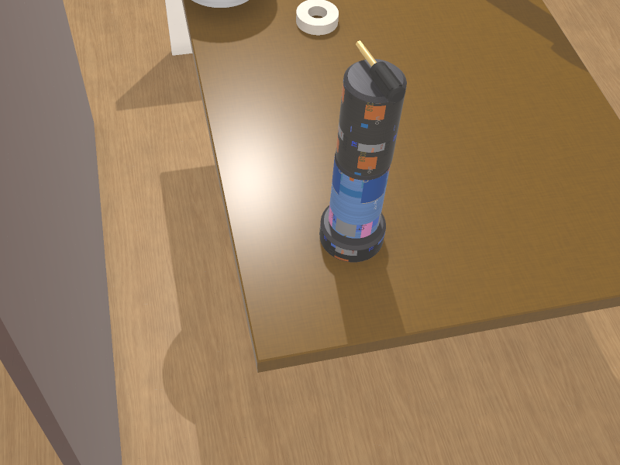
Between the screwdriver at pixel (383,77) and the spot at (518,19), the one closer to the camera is the screwdriver at pixel (383,77).
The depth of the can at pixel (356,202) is 36 in.
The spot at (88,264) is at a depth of 55 in.
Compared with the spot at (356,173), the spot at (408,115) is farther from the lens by 12 in.
